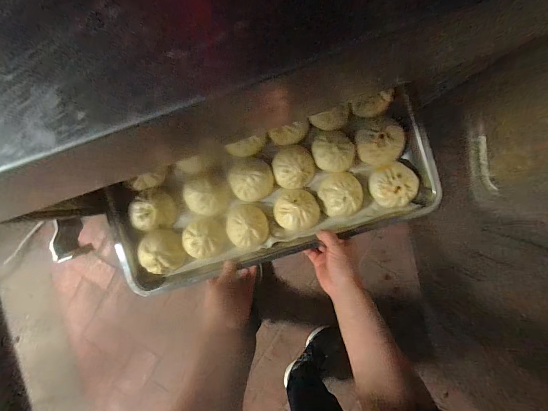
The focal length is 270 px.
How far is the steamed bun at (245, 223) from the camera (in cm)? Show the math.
Opposite edges: (247, 203), (247, 248)
Real span: about 8.6 cm
Span in the image = 248 - 203 = 45 px
Depth = focal length * real span / span in the image = 270 * 8.6 / 45 = 51.6 cm
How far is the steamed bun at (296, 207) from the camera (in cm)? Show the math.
Opposite edges: (272, 210), (320, 210)
Real span: about 9.1 cm
Span in the image = 320 - 272 = 48 px
Depth = focal length * real span / span in the image = 270 * 9.1 / 48 = 51.2 cm
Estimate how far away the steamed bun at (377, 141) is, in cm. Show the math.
Opposite edges: (354, 141), (405, 141)
Real span: about 9.4 cm
Span in the image = 405 - 354 = 51 px
Depth = focal length * real span / span in the image = 270 * 9.4 / 51 = 49.8 cm
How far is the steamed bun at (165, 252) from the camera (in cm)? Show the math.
Opposite edges: (137, 254), (187, 254)
Real span: about 9.4 cm
Span in the image = 187 - 137 = 50 px
Depth = focal length * real span / span in the image = 270 * 9.4 / 50 = 50.8 cm
